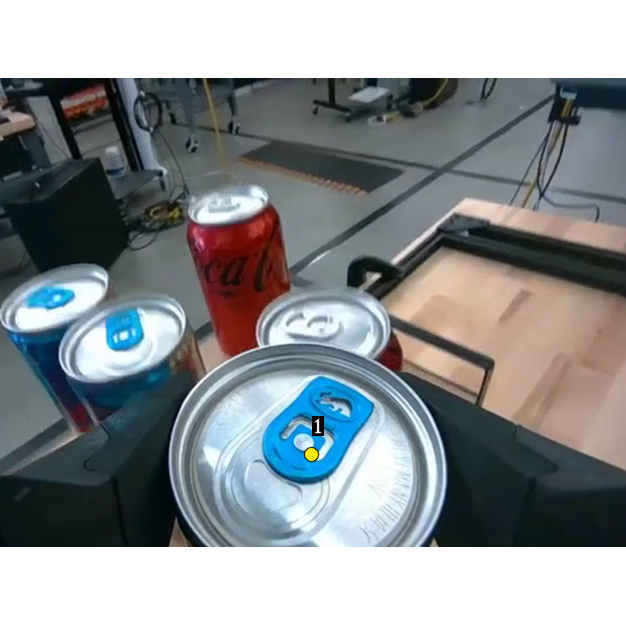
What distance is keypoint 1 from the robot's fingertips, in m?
About 0.033 m.
